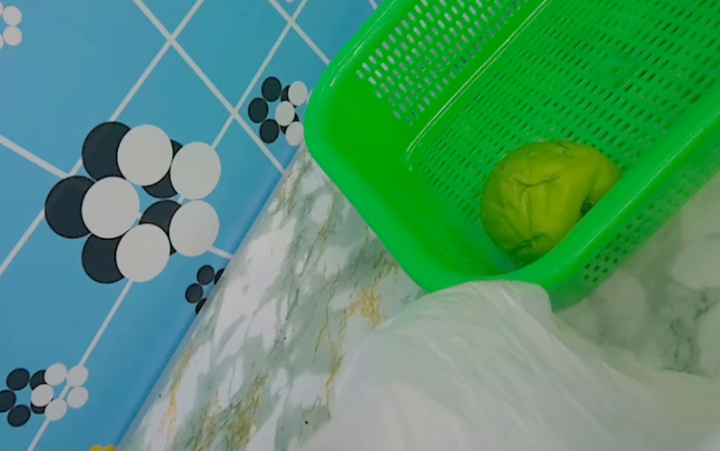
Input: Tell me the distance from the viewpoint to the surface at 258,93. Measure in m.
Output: approximately 0.616 m
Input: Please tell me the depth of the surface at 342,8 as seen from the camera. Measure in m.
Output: approximately 0.658 m
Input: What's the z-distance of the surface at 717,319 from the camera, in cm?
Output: approximately 36.4 cm
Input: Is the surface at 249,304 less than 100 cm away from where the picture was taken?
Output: yes
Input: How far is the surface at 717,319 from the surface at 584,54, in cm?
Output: approximately 20.6 cm
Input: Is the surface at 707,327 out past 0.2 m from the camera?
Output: yes
